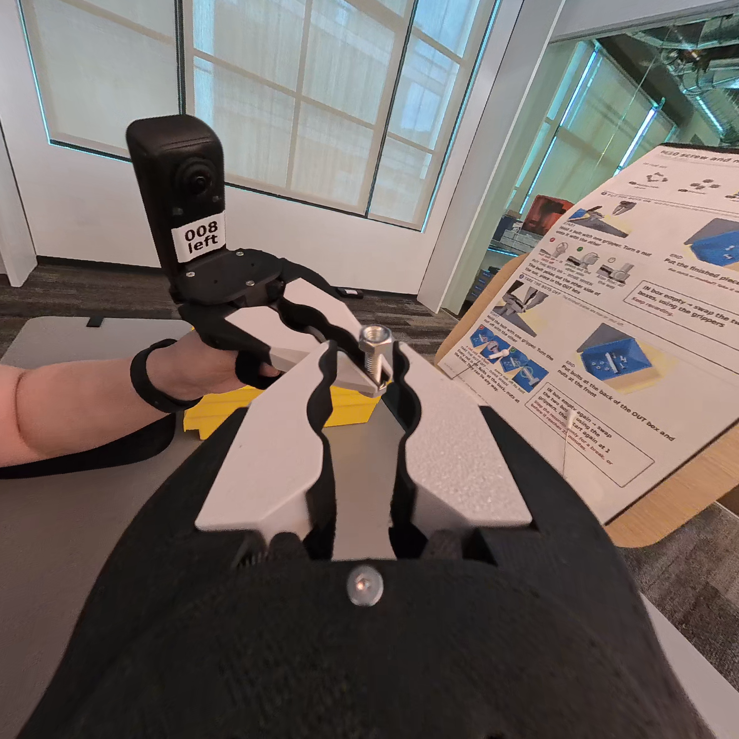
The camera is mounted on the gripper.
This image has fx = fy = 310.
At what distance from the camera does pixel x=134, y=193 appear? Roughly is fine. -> Depth: 215 cm.
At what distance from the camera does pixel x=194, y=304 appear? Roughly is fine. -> Depth: 20 cm.
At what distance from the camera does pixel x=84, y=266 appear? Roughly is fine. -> Depth: 225 cm.
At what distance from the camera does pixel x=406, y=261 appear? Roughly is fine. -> Depth: 352 cm.
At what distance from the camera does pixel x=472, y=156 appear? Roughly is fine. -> Depth: 307 cm.
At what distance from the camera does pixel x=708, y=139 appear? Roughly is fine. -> Depth: 449 cm.
